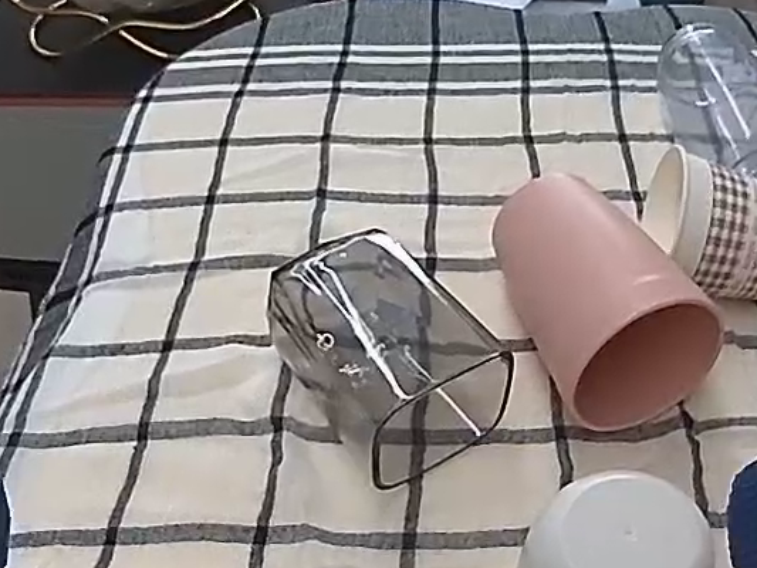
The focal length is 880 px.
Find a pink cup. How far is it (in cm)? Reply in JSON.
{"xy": [649, 355], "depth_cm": 36.3}
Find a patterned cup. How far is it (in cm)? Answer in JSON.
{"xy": [752, 240], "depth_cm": 37.5}
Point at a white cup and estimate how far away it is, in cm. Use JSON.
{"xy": [618, 567], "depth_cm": 24.1}
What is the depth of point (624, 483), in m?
0.264
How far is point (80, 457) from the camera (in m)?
0.349
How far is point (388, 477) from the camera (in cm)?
34.2
